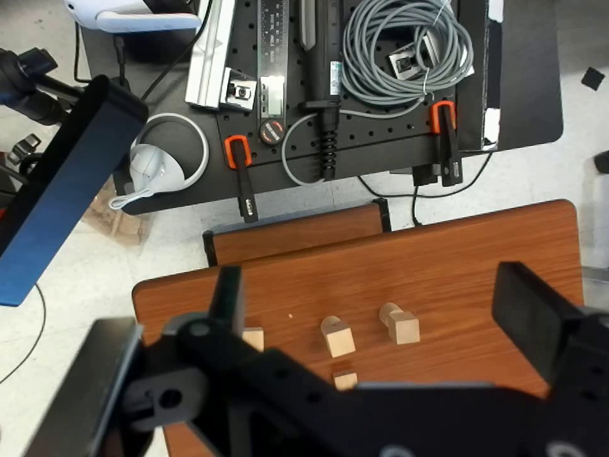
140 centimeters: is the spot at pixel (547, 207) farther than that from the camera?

No

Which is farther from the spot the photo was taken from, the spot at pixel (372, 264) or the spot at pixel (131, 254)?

The spot at pixel (131, 254)

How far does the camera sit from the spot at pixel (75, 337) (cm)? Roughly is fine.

134 centimeters

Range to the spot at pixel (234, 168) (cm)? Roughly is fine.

58 centimeters

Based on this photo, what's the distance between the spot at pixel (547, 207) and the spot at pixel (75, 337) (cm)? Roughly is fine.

127 centimeters

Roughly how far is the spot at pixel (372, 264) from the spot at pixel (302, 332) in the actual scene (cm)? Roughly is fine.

13 centimeters

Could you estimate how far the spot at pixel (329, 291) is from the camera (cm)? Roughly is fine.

62 centimeters

